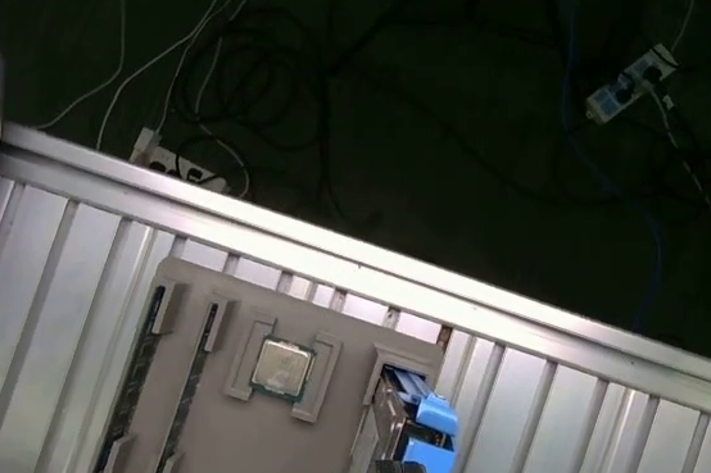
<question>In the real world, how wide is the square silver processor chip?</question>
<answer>3.4 cm</answer>
